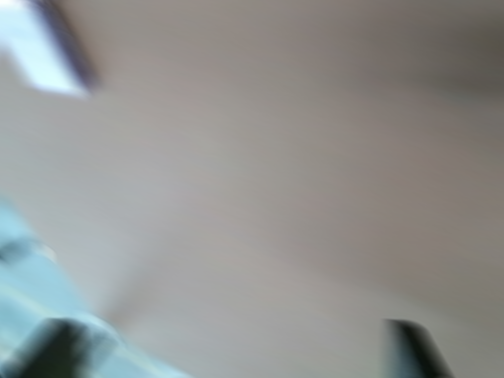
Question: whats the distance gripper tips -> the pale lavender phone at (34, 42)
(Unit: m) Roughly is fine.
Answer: Around 0.34 m

